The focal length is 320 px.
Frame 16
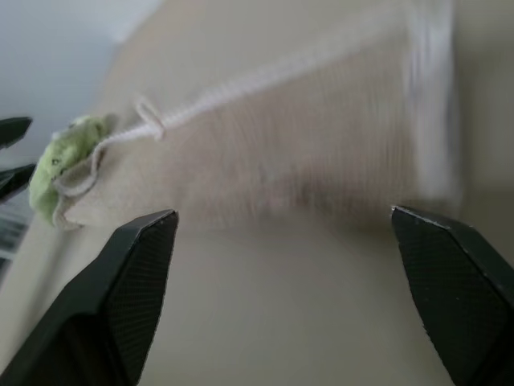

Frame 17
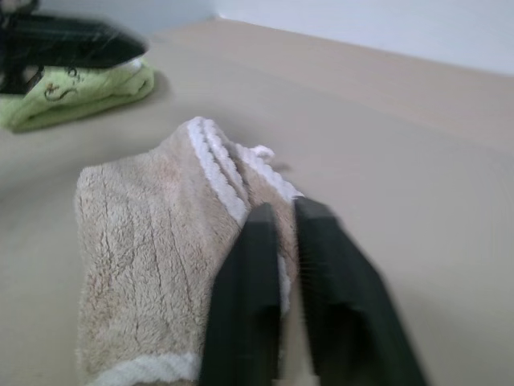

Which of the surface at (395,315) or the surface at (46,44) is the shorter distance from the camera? The surface at (395,315).
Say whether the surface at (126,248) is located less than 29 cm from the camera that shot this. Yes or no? Yes.
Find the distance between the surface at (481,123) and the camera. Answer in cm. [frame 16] 10 cm.
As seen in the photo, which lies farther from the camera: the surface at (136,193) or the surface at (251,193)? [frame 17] The surface at (136,193).
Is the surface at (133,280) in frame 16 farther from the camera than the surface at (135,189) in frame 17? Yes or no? No.
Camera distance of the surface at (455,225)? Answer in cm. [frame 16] 7 cm.
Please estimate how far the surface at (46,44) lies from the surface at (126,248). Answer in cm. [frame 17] 13 cm.
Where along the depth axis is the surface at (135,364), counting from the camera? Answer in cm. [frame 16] 7 cm.
